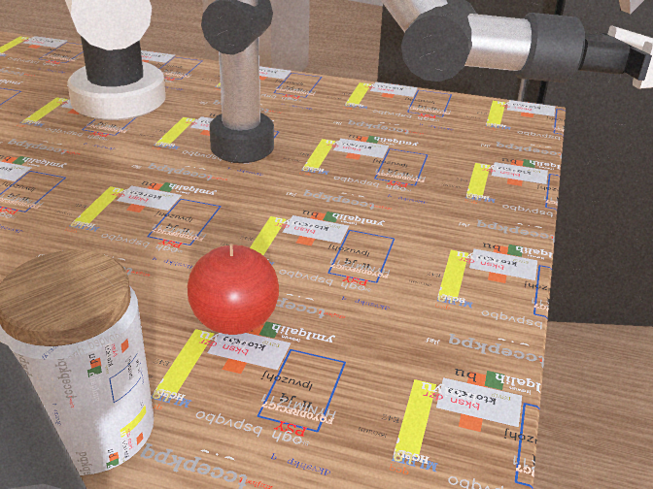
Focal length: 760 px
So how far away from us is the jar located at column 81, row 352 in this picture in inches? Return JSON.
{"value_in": 17.0}

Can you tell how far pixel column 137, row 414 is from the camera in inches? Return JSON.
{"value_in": 19.3}

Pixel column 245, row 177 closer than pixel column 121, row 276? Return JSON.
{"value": false}

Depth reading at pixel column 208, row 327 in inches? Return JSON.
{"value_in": 23.4}

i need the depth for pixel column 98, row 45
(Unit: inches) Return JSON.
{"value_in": 34.4}

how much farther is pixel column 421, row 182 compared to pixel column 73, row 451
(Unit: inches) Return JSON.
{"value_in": 13.7}

